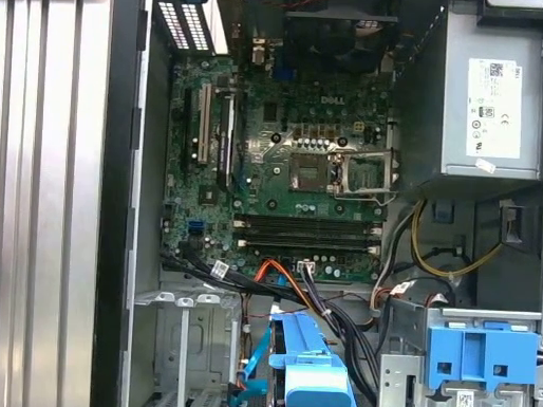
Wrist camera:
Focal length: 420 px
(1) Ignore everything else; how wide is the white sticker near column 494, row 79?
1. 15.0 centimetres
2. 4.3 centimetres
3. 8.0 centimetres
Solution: 2
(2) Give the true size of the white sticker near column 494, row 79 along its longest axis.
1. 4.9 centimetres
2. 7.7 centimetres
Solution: 2
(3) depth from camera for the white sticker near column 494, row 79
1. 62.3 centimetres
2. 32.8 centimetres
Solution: 2
